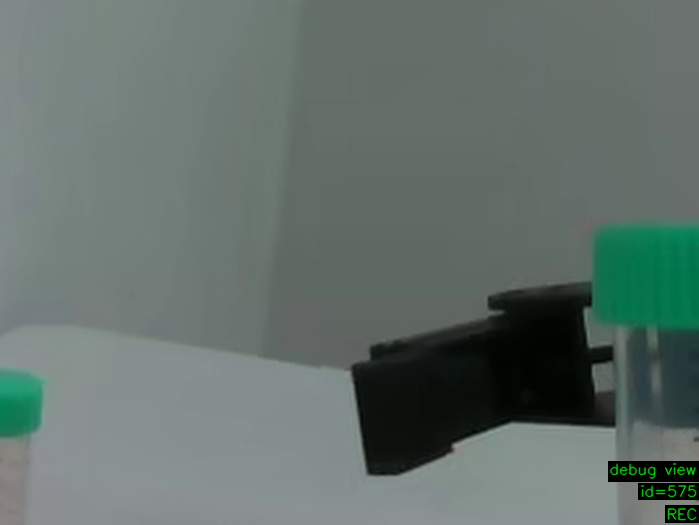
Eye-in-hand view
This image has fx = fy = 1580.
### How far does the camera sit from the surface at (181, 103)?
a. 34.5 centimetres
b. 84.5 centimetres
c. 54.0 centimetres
b.

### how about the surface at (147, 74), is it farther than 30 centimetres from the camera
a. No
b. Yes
b.

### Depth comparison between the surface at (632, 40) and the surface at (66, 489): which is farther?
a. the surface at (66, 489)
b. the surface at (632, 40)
b.

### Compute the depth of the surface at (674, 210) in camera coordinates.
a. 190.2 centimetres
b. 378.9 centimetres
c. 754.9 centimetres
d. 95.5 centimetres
d.

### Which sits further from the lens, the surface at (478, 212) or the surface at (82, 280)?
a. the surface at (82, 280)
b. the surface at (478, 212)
b.

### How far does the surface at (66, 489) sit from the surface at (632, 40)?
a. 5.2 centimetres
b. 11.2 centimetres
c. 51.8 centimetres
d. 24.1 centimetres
c.

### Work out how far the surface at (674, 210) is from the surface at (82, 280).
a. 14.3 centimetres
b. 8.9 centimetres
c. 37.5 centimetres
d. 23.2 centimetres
c.

